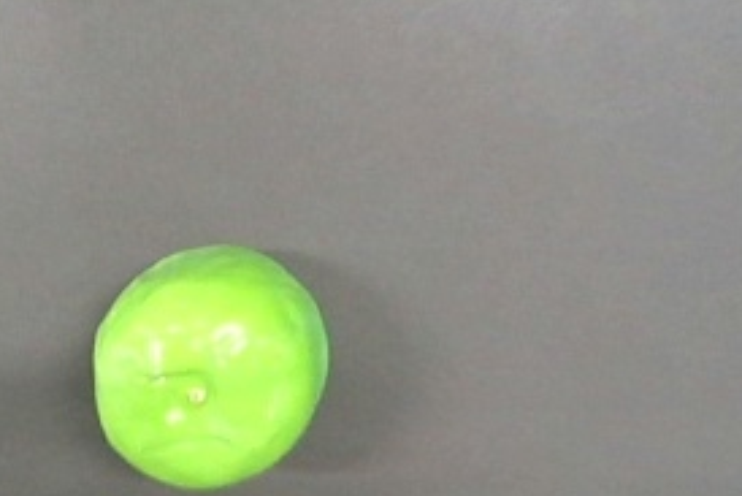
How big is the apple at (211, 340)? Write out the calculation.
Physical size ≈ 7.1 cm
Edges: (211, 248), (211, 489)
Apparent size = 489 − 248 = 241 px
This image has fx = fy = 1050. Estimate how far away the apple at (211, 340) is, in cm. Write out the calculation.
Distance = focal length × physical size / apparent size = 1050 × 7.1 / 241 = 30.9 cm
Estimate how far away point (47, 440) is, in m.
0.37
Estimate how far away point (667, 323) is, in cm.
36.1
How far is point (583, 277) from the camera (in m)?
0.36
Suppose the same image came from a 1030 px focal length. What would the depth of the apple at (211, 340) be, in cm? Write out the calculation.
Distance = focal length × physical size / apparent size = 1030 × 7.1 / 241 = 30.3 cm
